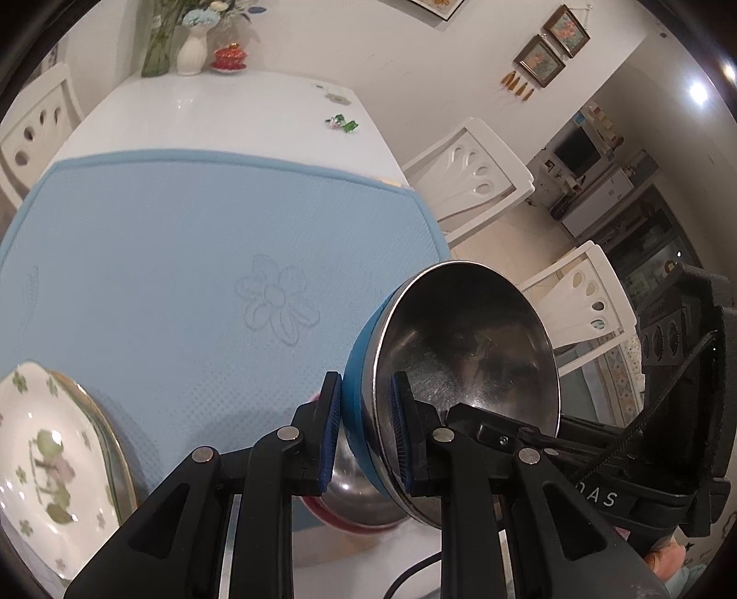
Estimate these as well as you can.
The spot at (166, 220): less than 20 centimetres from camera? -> no
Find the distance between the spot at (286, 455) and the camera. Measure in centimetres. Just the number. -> 6.9
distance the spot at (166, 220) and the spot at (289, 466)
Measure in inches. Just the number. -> 13.5
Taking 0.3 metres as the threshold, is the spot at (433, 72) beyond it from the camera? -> yes
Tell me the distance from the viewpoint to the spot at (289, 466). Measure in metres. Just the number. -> 0.067
